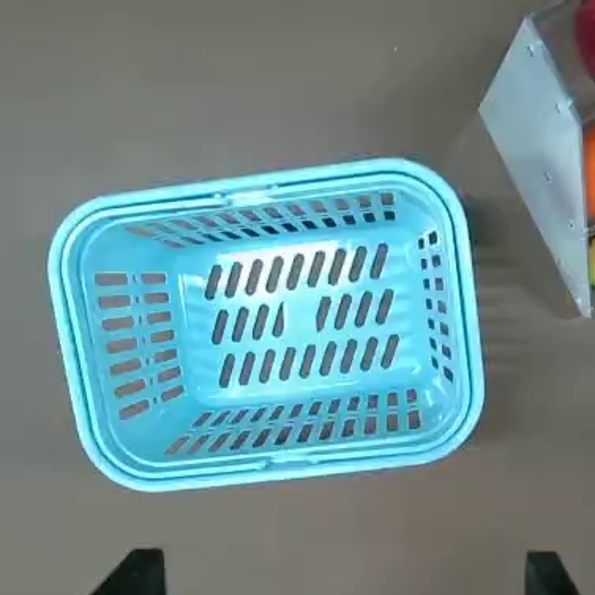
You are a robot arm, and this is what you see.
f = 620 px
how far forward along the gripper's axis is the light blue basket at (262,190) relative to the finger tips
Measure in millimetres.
roughly 320 mm
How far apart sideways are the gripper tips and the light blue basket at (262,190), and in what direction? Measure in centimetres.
left 8.6 cm
